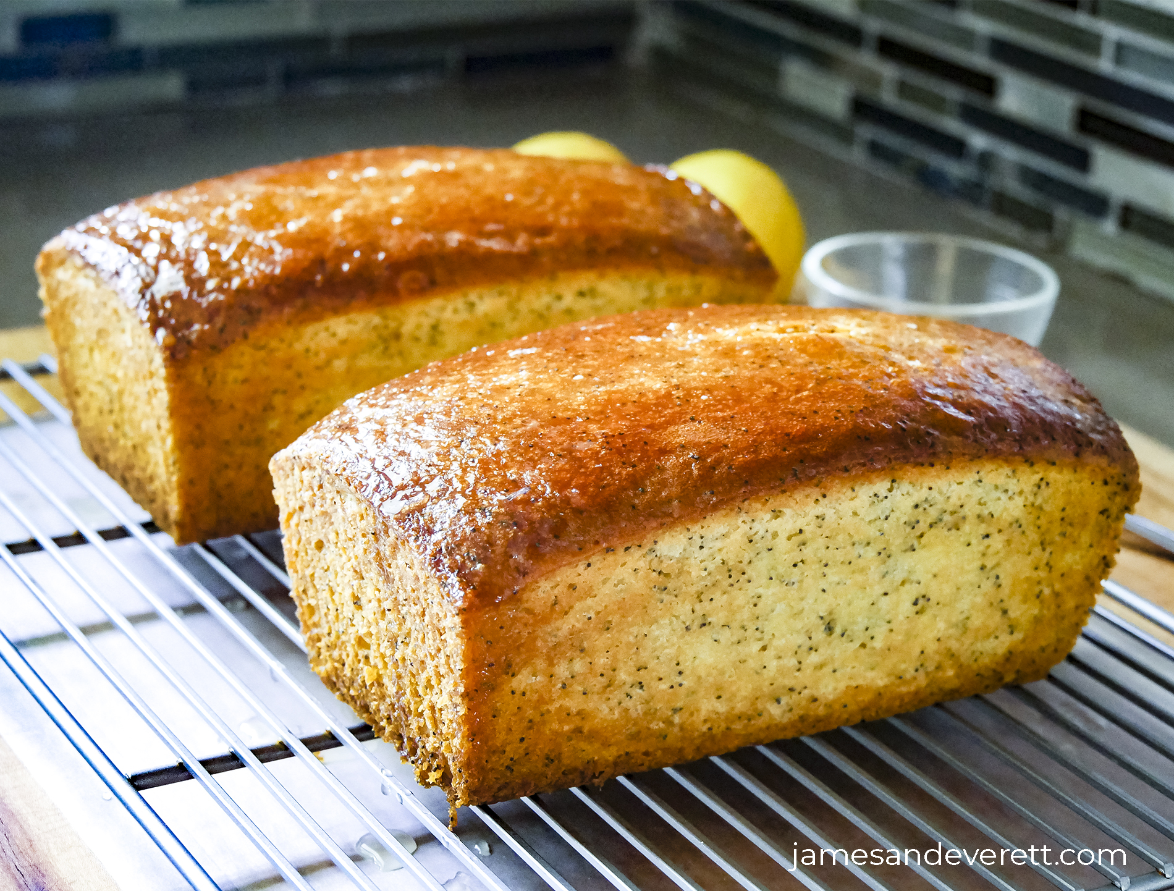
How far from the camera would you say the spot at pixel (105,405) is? around 684 mm
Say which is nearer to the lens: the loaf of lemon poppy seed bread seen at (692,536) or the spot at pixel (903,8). the loaf of lemon poppy seed bread seen at (692,536)
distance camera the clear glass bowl around 817 mm
